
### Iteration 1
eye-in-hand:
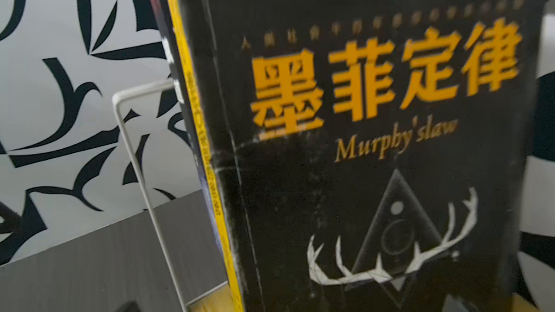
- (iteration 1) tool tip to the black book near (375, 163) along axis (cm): 4.9
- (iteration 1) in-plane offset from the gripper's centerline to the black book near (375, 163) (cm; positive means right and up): (3.5, 1.9)

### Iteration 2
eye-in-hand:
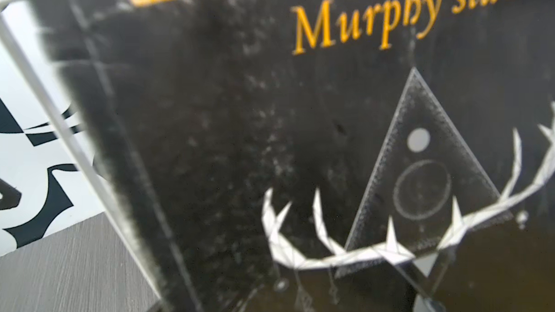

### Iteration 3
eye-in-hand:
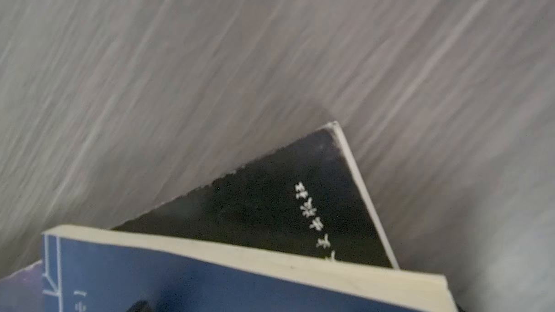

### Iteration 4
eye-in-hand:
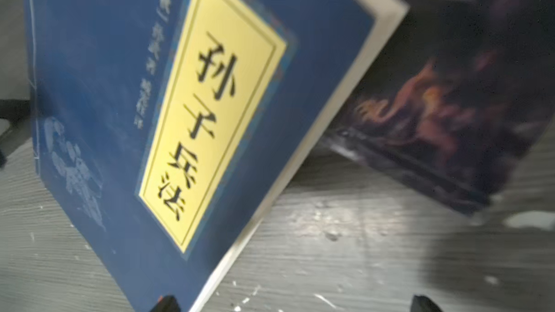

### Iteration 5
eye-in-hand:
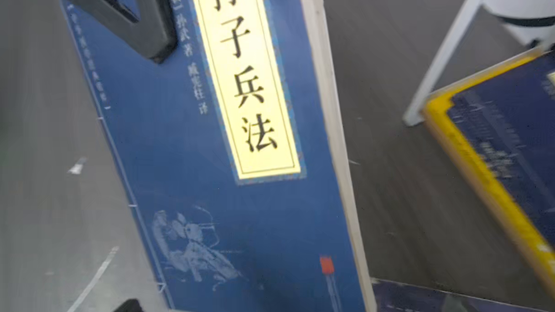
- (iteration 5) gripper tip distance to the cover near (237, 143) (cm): 6.9
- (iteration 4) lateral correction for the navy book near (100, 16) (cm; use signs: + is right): -6.5
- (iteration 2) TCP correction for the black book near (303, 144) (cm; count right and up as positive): (0.3, 5.2)
